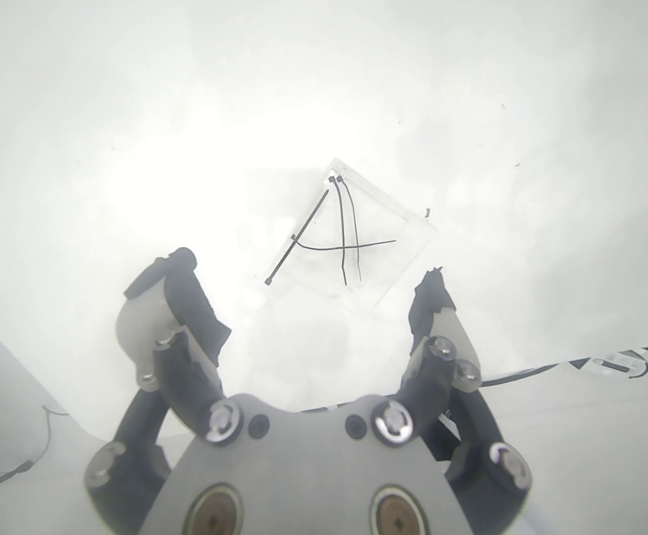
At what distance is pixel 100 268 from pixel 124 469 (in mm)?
235

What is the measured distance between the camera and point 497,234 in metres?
0.207

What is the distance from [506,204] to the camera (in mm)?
198

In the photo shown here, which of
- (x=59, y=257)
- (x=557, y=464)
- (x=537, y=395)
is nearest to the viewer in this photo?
(x=59, y=257)

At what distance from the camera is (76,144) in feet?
0.614

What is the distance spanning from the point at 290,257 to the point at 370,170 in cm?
10.5

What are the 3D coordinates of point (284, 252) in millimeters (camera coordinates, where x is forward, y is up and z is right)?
(216, 13, -26)

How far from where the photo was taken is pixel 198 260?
22.0 cm

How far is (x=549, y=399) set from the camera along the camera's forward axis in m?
1.186

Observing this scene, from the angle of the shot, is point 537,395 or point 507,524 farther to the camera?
point 537,395

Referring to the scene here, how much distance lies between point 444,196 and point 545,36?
4.67 inches

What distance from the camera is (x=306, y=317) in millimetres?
241

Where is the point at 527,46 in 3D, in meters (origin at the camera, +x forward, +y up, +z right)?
(0.161, 0.156, 0.154)

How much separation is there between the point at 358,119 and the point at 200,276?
20.0 centimetres

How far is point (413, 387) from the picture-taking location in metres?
0.071

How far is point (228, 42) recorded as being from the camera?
0.536ft

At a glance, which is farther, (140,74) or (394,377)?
(394,377)

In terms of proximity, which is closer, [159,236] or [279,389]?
[159,236]

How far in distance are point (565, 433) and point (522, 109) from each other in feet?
6.465

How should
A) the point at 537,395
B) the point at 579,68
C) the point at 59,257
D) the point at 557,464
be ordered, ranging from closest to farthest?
1. the point at 579,68
2. the point at 59,257
3. the point at 537,395
4. the point at 557,464

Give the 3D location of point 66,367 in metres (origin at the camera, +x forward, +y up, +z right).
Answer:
(0.269, -0.121, -0.292)

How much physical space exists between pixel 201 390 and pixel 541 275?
30.1cm

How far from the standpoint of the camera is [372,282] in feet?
0.741
